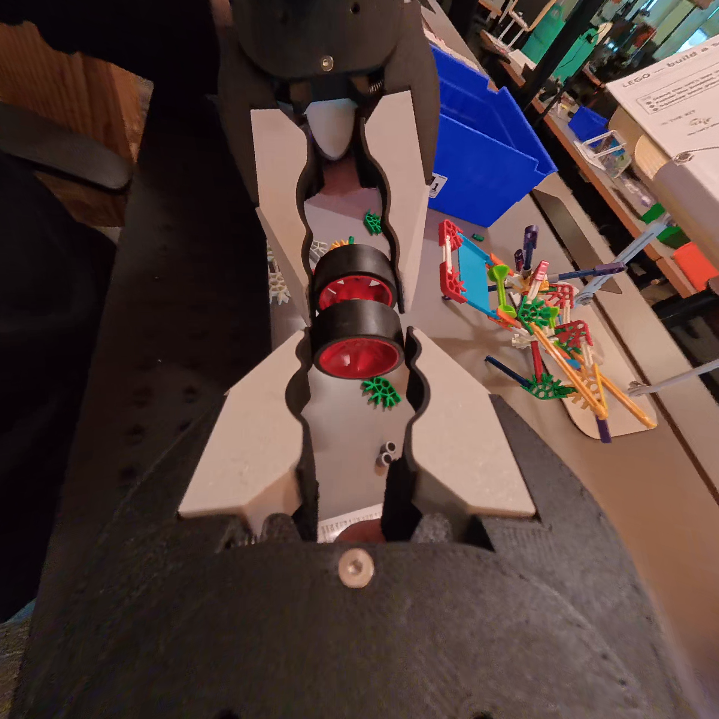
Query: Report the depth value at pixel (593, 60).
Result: I'd say 3954mm.
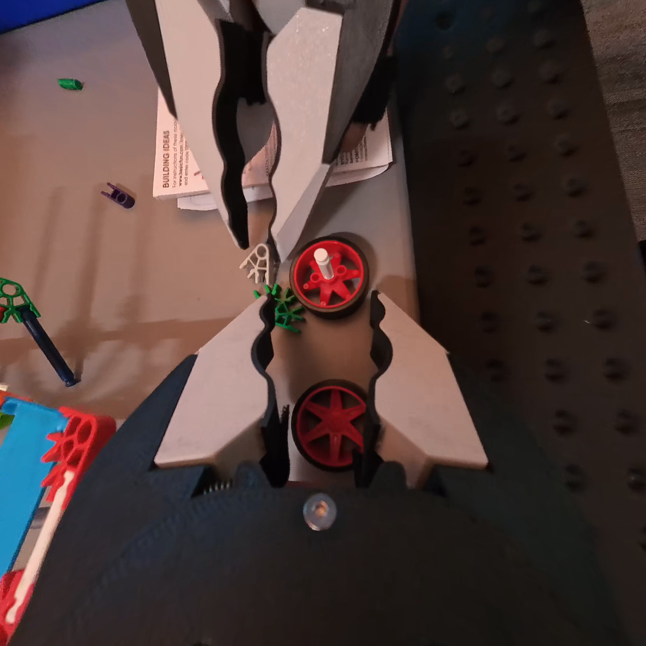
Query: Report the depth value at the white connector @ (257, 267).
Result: I'd say 160mm.
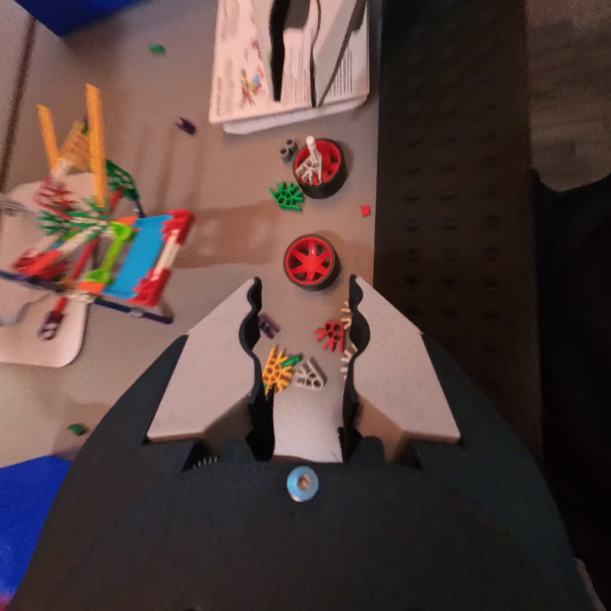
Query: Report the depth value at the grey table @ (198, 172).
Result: I'd say 265mm.
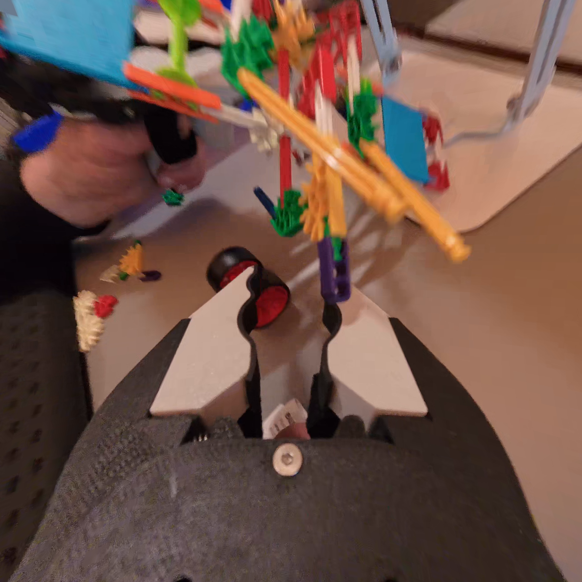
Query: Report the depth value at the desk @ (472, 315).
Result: I'd say 159mm.
